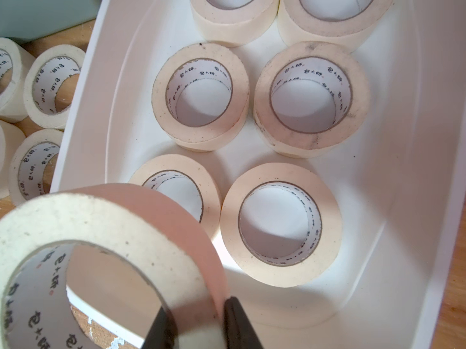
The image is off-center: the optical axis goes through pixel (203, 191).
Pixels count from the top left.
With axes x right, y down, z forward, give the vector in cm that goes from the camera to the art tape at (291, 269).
[7.9, 6.6, 18.8]
